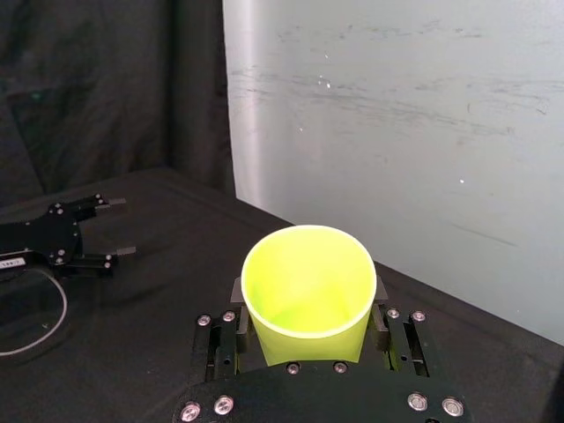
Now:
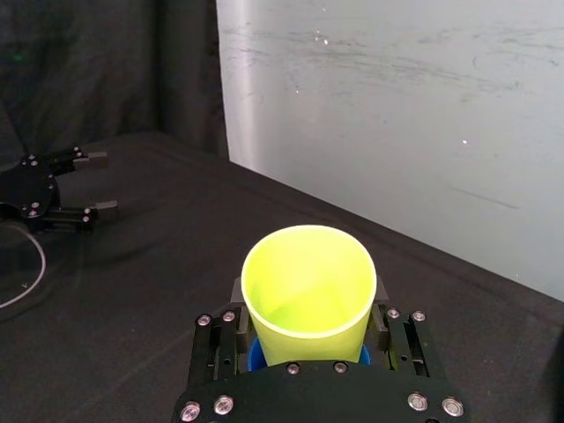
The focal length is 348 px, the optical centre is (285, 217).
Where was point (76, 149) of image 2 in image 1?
[97, 196]
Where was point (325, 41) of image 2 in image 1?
[328, 85]
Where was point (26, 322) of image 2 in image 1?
[47, 362]
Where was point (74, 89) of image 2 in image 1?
[91, 130]
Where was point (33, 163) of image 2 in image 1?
[59, 211]
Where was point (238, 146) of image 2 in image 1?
[244, 180]
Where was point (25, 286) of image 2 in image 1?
[46, 327]
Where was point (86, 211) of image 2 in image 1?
[108, 257]
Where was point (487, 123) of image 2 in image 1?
[483, 165]
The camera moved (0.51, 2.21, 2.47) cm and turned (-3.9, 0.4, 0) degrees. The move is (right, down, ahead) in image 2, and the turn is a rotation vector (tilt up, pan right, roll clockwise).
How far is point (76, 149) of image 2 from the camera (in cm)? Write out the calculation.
In image 1: (97, 196)
Lens distortion: small
With the camera's turn undone = (97, 196) rotated by (3.9, -0.4, 0) degrees = (93, 172)
Disparity in y = 172 - 149 = 23 px
Pixels from centre = 172 - 217 = -45 px
Depth = (focal length · move down - pixels from centre · move ahead) / disparity = (348 · 2.21 - (-45) · 2.47) / 23 = (769.08 - (-111.15)) / 23 = 880.23 / 23 = 38.3 cm
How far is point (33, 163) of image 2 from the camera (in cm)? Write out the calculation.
In image 1: (59, 211)
Lens distortion: small
With the camera's turn undone = (59, 211) rotated by (3.9, -0.4, 0) degrees = (55, 187)
Disparity in y = 187 - 163 = 24 px
Pixels from centre = 187 - 217 = -30 px
Depth = (focal length · move down - pixels from centre · move ahead) / disparity = (348 · 2.21 - (-30) · 2.47) / 24 = (769.08 - (-74.1)) / 24 = 843.18 / 24 = 35.1 cm
